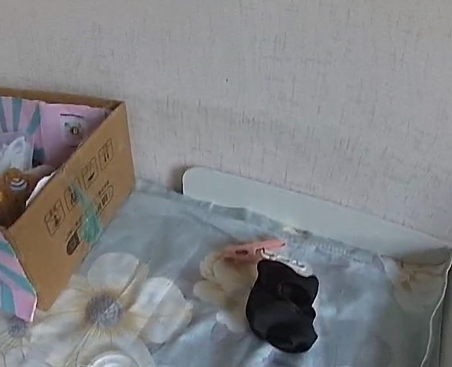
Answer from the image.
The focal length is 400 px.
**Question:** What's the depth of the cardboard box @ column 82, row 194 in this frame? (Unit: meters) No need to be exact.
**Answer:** 0.31

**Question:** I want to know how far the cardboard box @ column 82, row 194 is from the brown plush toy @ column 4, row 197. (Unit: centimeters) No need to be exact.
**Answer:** 7

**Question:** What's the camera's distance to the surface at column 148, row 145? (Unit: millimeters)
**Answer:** 389

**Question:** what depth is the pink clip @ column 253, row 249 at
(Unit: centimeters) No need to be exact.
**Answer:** 33

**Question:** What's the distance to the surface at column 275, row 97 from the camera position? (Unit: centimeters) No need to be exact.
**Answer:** 31

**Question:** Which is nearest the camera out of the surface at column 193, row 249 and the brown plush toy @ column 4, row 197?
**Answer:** brown plush toy @ column 4, row 197

